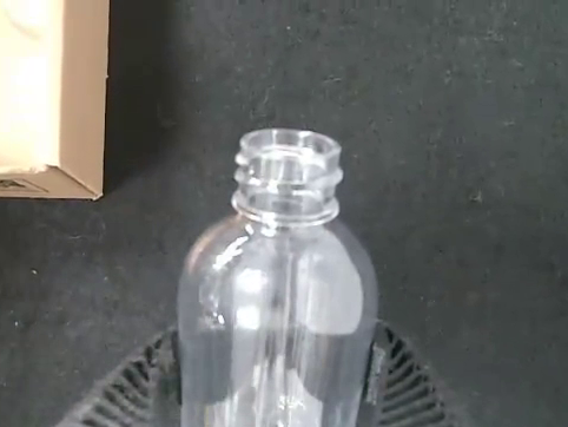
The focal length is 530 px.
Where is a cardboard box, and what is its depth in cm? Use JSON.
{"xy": [4, 77], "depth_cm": 22.2}
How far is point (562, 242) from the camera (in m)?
0.22
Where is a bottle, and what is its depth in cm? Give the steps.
Location: (278, 294)
Edges: (179, 347), (369, 347)
Span in pixels = 369 - 179 = 190 px
Real span ≈ 4.4 cm
Depth = focal length * real span / span in pixels = 530 * 4.4 / 190 = 12.3 cm
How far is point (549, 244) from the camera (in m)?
0.22
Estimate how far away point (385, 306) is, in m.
0.22
